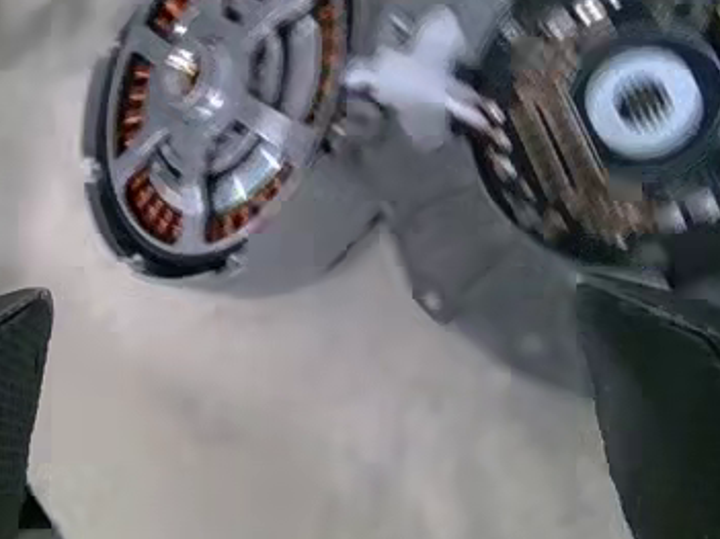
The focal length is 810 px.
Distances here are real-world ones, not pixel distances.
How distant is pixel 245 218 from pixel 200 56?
0.049 m

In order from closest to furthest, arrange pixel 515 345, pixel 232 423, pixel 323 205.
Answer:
pixel 515 345, pixel 323 205, pixel 232 423

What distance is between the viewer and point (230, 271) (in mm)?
193

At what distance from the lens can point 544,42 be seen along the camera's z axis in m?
0.142

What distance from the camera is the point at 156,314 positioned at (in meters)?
0.252

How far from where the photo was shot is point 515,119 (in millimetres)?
144

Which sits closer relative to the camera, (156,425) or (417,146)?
(417,146)

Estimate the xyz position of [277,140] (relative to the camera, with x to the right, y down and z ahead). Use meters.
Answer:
(-0.018, -0.029, 0.181)

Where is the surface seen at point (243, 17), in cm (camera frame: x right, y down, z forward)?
(-2.9, -6.2, 19.6)

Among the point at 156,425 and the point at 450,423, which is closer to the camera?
the point at 450,423

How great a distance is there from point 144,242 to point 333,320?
5.3 cm

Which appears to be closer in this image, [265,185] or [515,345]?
[515,345]

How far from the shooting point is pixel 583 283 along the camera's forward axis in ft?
0.345

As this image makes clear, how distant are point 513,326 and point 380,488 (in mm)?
66

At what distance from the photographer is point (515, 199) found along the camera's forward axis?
5.67 inches

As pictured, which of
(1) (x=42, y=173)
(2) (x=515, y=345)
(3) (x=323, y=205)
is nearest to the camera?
(2) (x=515, y=345)

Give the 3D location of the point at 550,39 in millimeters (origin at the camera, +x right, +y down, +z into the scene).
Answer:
(32, -39, 141)

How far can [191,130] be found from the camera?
0.668 feet

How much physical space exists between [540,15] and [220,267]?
92mm

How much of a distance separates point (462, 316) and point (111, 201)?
0.372 ft

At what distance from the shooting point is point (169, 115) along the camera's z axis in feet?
0.690

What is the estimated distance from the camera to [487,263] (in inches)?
5.83

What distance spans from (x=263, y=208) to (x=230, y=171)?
1.6cm
